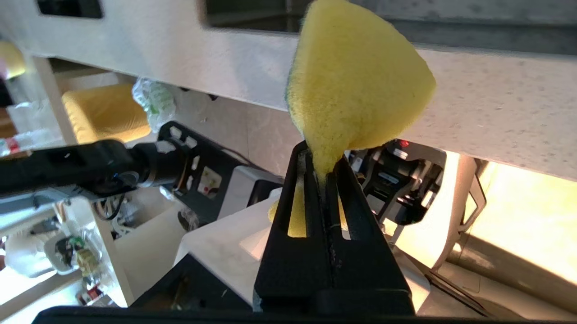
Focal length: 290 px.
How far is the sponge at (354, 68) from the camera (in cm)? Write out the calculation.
Actual span ≈ 6.0 cm
Opposite edges: (291, 116), (401, 34)
Span in pixels = √((401 − 291)² + (116 − 34)²) = 137 px
Distance from the camera = focal length × actual span / span in pixels = 290 × 6.0 / 137 = 12.7 cm
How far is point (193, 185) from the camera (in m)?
0.60
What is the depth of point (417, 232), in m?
1.05
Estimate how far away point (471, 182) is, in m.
0.91
